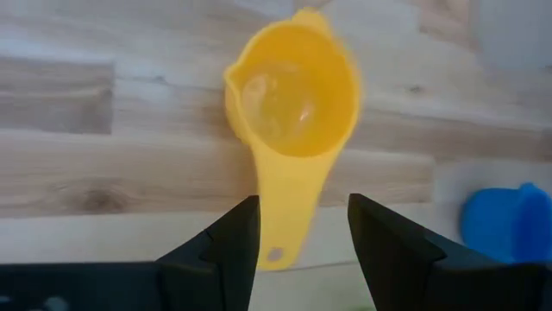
the yellow cup observed depth:
7 in.
